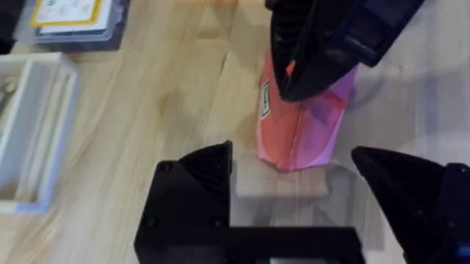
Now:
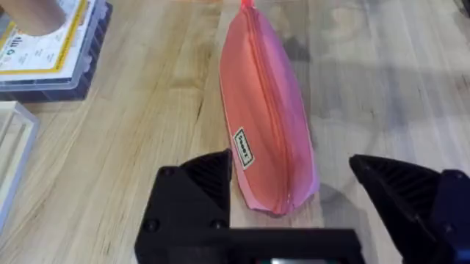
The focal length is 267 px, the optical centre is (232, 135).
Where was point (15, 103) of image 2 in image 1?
[59, 55]
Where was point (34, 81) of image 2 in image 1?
[74, 33]
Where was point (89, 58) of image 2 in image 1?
[121, 8]
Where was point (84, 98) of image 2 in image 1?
[118, 48]
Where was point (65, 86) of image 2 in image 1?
[101, 38]
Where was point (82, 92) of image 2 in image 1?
[116, 43]
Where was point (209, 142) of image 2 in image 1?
[230, 96]
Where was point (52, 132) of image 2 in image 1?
[92, 81]
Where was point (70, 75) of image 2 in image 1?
[105, 27]
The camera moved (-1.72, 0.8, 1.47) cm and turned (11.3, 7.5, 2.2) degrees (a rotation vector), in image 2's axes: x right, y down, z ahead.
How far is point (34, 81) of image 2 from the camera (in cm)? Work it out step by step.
In image 1: (74, 33)
Lens distortion: small
Without the rotation = (74, 33) rotated by (-11.3, -7.5, -2.2) degrees = (30, 90)
Shift in y = 90 - 81 = 9 px, too small to triangulate
Depth by eye ≈ 31.6 cm
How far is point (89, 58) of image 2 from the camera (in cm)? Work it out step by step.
In image 1: (121, 8)
Lens distortion: small
Without the rotation = (121, 8) rotated by (-11.3, -7.5, -2.2) degrees = (83, 67)
Shift in y = 67 - 58 = 9 px, too small to triangulate
Depth by eye ≈ 34.9 cm
